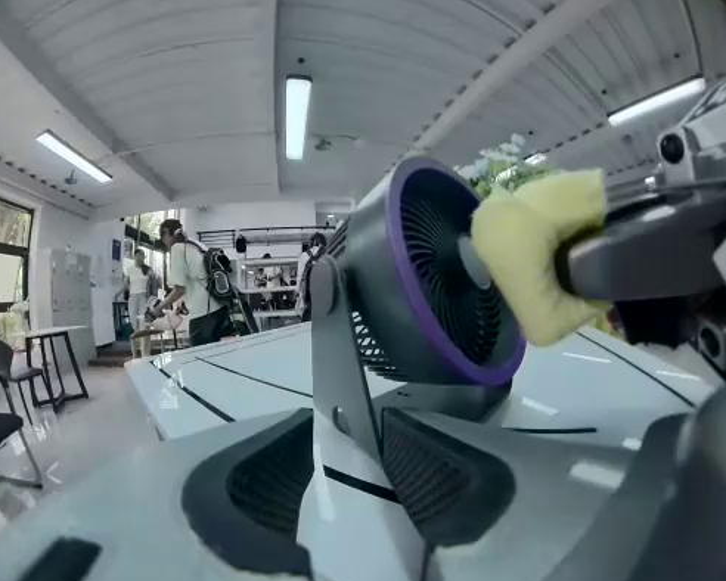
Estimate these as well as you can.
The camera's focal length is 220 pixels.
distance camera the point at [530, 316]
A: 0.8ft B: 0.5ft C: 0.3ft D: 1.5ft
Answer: C
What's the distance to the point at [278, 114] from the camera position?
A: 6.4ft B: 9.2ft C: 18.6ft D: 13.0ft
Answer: A
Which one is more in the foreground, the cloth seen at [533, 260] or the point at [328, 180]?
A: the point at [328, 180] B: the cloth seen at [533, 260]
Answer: B
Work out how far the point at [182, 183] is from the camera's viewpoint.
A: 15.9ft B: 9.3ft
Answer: B
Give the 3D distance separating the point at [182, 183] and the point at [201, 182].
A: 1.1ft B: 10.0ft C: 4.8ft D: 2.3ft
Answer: A
